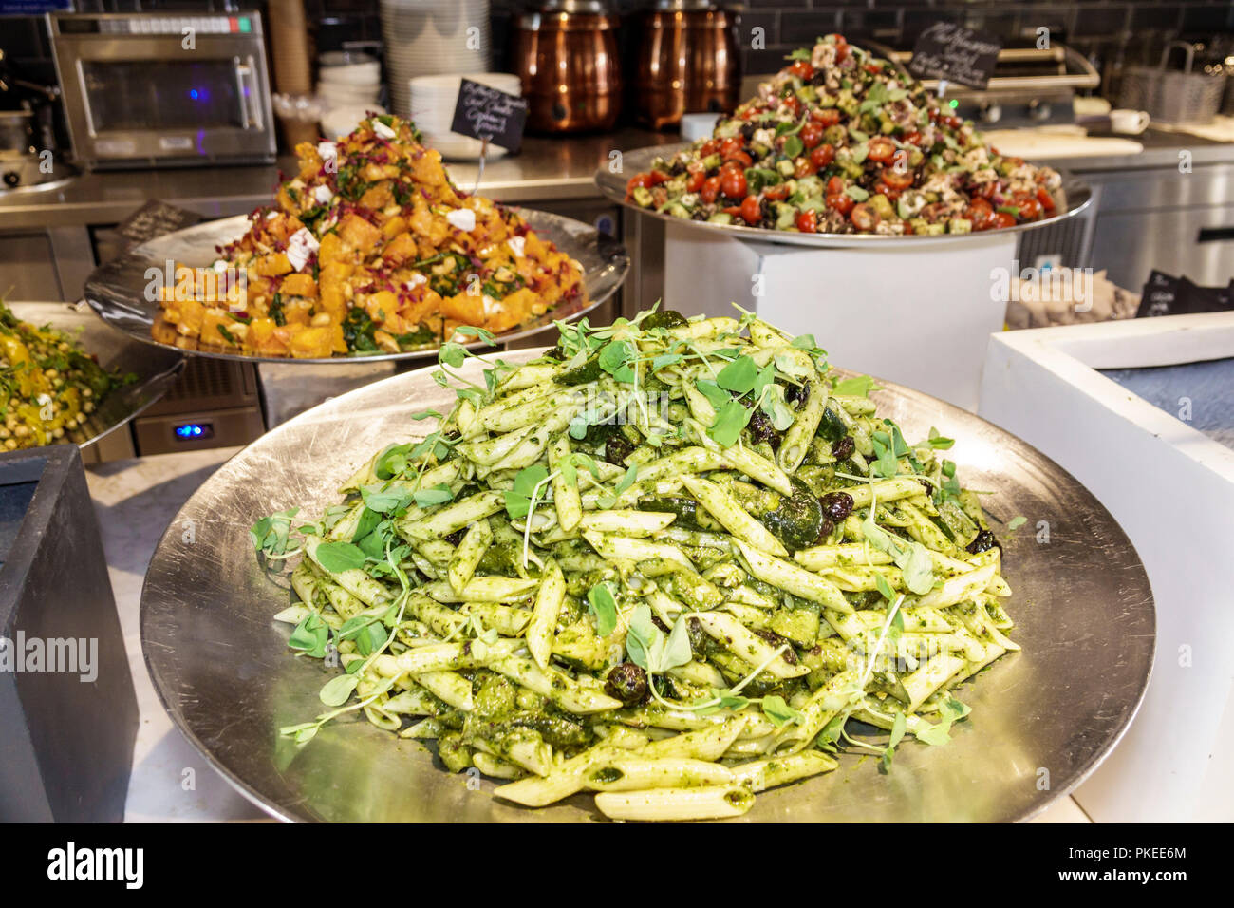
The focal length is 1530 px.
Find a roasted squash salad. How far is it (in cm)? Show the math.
Location: (370, 257)
Edges: (159, 291), (574, 261)
Span in pixels = √((574 − 159)² + (291 − 261)²) = 416 px
True span ≈ 35.2 cm
Distance = focal length × true span ÷ span in pixels = 1530 × 35.2 ÷ 416 = 129.5 cm
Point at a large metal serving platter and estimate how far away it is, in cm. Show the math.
Location: (407, 781)
Edges: (140, 633), (1148, 655)
Span in pixels = √((1148 − 140)² + (655 − 633)²) = 1008 px
True span ≈ 58.2 cm
Distance = focal length × true span ÷ span in pixels = 1530 × 58.2 ÷ 1008 = 88.3 cm
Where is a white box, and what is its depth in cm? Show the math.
Location: (856, 299)
Edges: (666, 264), (1002, 324)
Span in pixels = √((1002 − 666)² + (324 − 264)²) = 341 px
True span ≈ 33.0 cm
Distance = focal length × true span ÷ span in pixels = 1530 × 33.0 ÷ 341 = 148.1 cm
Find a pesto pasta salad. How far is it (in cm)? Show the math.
Location: (648, 570)
Edges: (259, 558), (994, 563)
Span in pixels = √((994 − 259)² + (563 − 558)²) = 735 px
True span ≈ 44.0 cm
Distance = focal length × true span ÷ span in pixels = 1530 × 44.0 ÷ 735 = 91.6 cm
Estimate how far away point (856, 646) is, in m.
0.894
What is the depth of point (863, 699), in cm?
87.0
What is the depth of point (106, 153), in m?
1.999
